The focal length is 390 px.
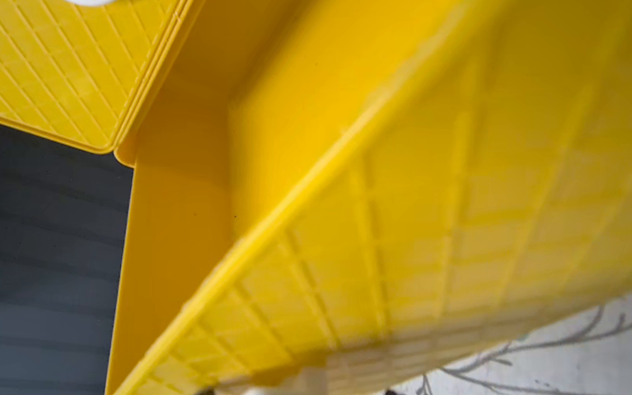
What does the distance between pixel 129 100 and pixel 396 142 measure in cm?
16.2

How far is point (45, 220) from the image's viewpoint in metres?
0.60

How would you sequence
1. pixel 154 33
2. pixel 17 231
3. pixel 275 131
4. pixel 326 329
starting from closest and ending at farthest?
pixel 326 329, pixel 154 33, pixel 275 131, pixel 17 231

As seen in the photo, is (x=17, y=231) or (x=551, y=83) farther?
(x=17, y=231)

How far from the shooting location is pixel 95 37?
0.15 m

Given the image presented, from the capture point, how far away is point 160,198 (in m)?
0.20

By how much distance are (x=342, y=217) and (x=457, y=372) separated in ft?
0.54

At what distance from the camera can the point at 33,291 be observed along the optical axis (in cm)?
59.0

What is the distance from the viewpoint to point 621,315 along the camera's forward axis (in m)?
0.14

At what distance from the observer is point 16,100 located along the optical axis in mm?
163

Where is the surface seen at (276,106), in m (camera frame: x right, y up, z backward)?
(-0.022, 0.046, -0.211)

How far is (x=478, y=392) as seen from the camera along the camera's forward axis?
17.5cm

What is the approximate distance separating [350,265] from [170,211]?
16.0 cm

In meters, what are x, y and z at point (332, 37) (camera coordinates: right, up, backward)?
(0.007, 0.069, -0.182)

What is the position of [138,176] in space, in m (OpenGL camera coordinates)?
(-0.091, 0.010, -0.198)

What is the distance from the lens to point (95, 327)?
642 millimetres

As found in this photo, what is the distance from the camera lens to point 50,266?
60.5 cm

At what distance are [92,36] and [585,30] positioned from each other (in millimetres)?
164

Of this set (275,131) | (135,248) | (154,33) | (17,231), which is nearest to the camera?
(154,33)

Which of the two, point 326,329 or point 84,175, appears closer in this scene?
point 326,329

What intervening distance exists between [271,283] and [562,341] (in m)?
0.14

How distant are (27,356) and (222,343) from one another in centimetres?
69.0
